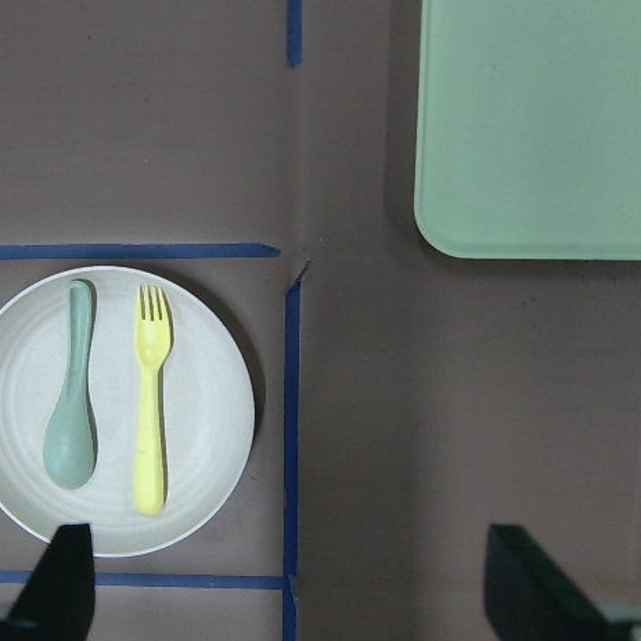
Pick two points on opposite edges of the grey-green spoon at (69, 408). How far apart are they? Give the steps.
True size ≈ 15.1 cm
Edge pixels: (69, 284), (69, 489)
Size in the image = 489 - 284 = 205 px
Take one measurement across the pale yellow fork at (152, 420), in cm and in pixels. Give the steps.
True size ≈ 16.3 cm
Edge pixels: (152, 285), (152, 515)
Size in the image = 515 - 285 = 230 px
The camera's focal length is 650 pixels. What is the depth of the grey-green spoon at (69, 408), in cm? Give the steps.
Depth = focal length × true size / size in the image = 650 × 15.1 / 205 = 47.9 cm
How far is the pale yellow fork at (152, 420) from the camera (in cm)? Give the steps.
Depth = focal length × true size / size in the image = 650 × 16.3 / 230 = 46.1 cm
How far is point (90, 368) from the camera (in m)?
0.463
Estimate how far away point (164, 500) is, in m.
0.464
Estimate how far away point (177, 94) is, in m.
0.438
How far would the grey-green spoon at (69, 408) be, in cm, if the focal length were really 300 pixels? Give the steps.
Depth = focal length × true size / size in the image = 300 × 15.1 / 205 = 22.1 cm
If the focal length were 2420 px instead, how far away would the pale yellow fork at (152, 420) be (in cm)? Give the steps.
Depth = focal length × true size / size in the image = 2420 × 16.3 / 230 = 171.5 cm
